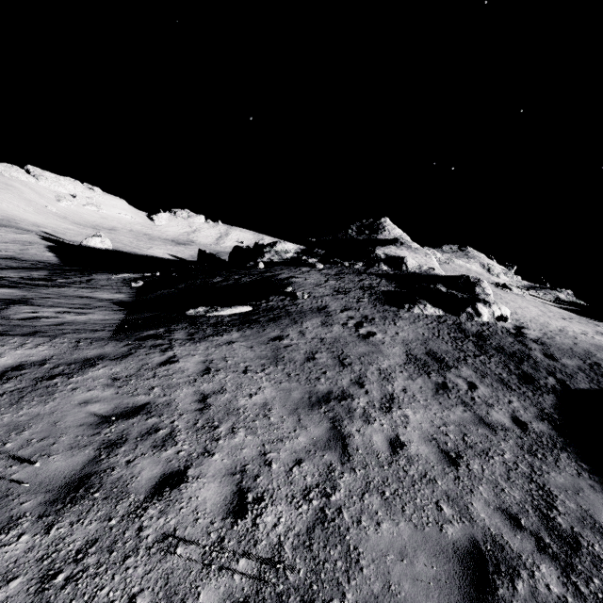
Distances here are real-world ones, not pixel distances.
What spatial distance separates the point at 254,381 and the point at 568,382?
37.1 ft

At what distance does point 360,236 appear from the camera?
157ft

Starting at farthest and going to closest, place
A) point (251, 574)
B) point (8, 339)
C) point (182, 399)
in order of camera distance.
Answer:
point (8, 339)
point (182, 399)
point (251, 574)

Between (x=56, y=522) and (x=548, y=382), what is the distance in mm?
13641

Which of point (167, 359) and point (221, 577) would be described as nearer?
point (221, 577)

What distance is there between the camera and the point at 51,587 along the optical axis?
292 centimetres

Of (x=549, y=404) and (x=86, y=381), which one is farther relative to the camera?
(x=549, y=404)

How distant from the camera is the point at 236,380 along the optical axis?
7.60 metres

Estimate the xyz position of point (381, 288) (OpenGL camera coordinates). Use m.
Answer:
(6.00, 0.96, -22.72)

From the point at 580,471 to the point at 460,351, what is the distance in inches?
263

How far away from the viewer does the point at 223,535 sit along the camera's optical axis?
3.70 meters

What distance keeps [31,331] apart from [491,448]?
12.1 metres

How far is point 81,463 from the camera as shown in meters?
4.34

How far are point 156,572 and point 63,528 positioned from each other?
1.23 meters

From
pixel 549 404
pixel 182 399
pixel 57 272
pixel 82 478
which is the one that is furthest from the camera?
pixel 57 272

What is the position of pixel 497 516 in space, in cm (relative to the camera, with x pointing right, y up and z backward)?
(299, -329, -461)

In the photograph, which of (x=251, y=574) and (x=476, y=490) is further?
(x=476, y=490)

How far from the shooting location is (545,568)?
3.88 metres

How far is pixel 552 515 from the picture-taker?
15.8ft

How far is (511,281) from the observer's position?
48.6 metres

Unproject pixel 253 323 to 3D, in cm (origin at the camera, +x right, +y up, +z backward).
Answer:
(-200, -93, -1266)

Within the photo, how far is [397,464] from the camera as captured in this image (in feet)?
18.0

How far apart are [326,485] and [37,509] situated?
147 inches
